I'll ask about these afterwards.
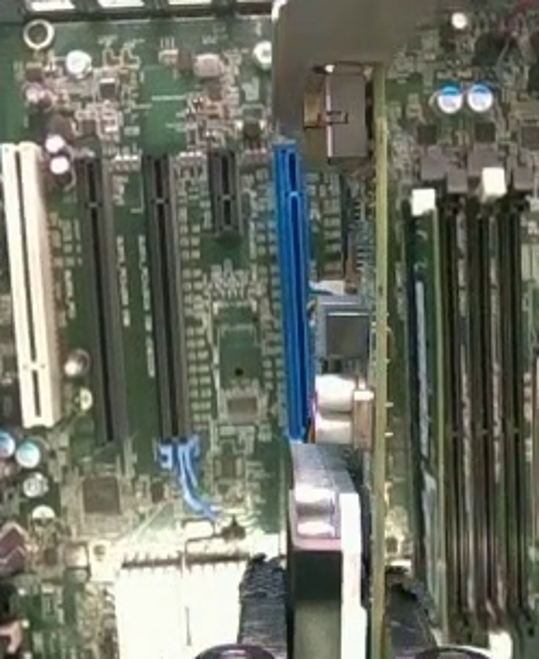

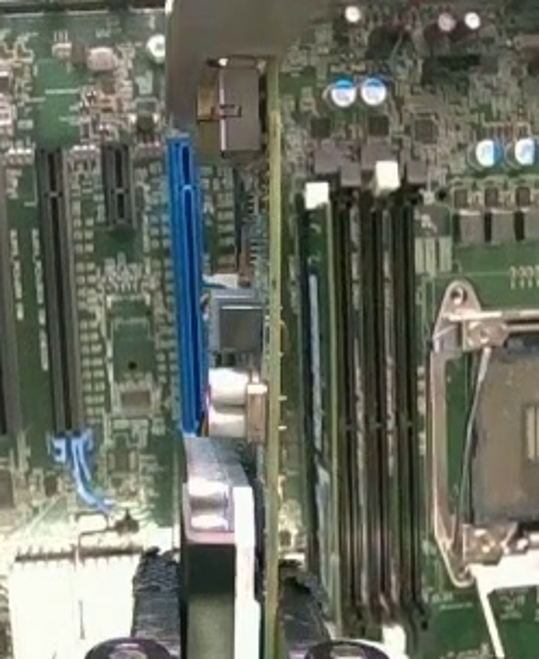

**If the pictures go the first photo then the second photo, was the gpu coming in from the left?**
no

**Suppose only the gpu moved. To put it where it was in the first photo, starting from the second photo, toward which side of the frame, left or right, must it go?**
right

